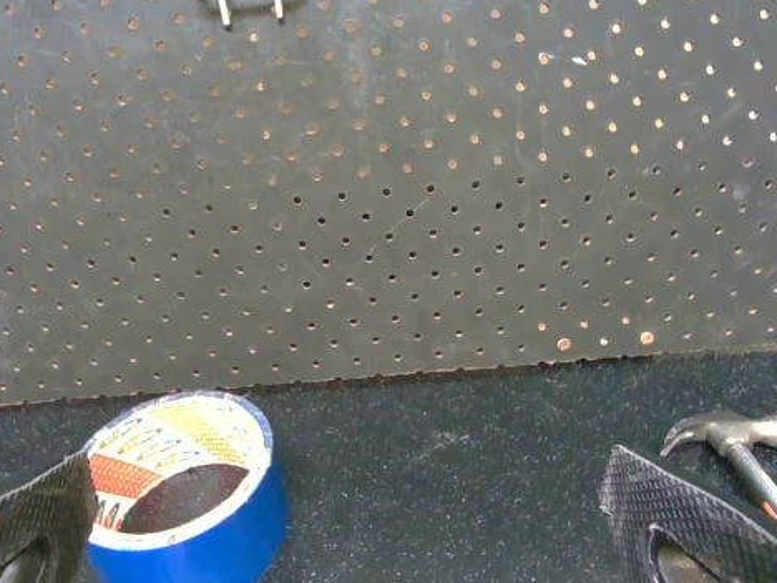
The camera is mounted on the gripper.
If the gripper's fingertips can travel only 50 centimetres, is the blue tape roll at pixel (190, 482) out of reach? No.
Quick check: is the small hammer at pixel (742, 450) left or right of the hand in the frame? Right.
